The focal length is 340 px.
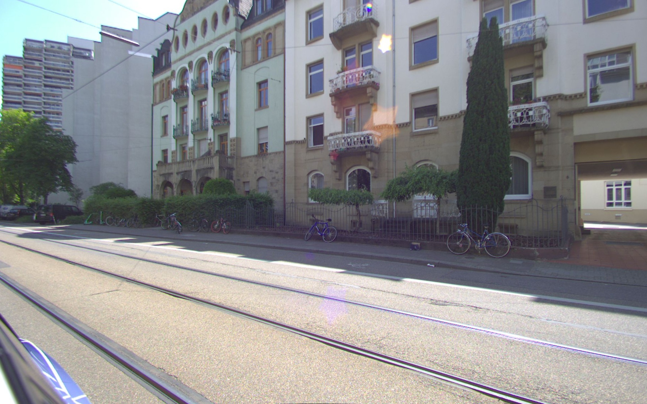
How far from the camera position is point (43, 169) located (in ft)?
130

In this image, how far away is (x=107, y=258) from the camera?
32.5 ft

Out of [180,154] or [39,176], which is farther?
[39,176]

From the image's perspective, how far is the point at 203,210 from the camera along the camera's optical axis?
1912cm

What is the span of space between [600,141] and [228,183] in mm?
18789

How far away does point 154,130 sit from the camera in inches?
1413

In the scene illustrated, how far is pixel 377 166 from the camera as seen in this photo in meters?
18.7

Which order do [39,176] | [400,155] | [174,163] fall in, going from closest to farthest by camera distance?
[400,155] → [174,163] → [39,176]

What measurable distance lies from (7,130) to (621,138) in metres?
66.0

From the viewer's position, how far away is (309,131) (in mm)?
22790

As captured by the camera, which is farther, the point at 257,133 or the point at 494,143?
the point at 257,133

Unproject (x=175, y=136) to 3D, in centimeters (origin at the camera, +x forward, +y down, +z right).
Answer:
(3115, -577, -1329)

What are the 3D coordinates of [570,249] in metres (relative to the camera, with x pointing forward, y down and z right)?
(9.25, 1.31, 6.92)

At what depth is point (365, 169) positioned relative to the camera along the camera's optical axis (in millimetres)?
19457

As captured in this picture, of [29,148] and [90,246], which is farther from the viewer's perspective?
[29,148]

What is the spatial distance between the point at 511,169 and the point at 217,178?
16.7 m

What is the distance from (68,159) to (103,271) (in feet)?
135

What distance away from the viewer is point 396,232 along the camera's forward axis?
14.5m

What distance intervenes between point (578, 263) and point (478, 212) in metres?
2.83

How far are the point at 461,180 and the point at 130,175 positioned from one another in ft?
132

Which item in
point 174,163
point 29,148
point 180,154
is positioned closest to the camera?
point 174,163

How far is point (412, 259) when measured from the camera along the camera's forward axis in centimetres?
939

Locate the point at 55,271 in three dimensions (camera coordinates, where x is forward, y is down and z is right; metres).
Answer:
(7.71, 1.58, -6.03)
